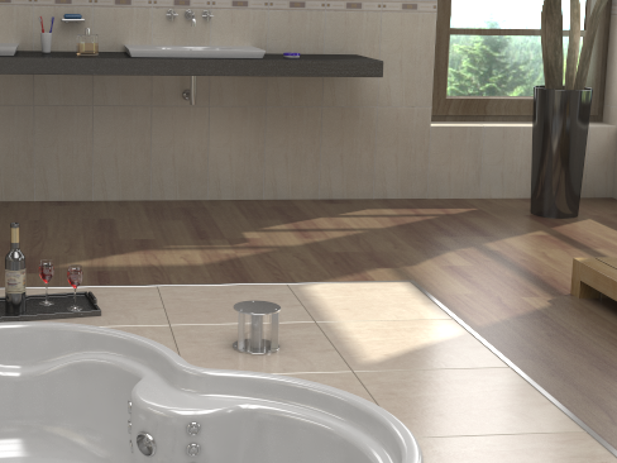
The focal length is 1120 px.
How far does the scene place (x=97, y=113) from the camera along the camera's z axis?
5.72 metres

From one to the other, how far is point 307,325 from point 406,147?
248 cm

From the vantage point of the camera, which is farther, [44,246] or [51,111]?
[51,111]

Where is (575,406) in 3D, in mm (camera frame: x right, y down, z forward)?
(733, 481, 3198)

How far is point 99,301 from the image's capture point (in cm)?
399

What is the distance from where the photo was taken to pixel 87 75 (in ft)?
18.6

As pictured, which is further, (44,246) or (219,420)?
(44,246)

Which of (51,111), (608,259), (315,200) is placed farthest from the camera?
(315,200)

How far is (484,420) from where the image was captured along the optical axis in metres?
3.06

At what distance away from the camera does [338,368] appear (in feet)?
11.2

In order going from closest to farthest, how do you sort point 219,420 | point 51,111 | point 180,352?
point 219,420, point 180,352, point 51,111

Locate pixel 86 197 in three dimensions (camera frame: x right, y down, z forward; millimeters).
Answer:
(-1161, -174, 5796)

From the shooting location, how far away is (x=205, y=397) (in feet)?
10.7

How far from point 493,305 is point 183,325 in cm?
116

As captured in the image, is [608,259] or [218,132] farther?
[218,132]

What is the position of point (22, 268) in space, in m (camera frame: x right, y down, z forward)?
(-0.97, 0.13, 3.76)

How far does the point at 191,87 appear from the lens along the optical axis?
5537 mm

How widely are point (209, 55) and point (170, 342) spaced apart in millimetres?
2166

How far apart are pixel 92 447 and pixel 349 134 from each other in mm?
2872

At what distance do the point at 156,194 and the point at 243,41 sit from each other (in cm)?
92

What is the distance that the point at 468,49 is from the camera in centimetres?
627

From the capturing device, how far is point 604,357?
11.9 feet

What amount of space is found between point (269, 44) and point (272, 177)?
707 mm
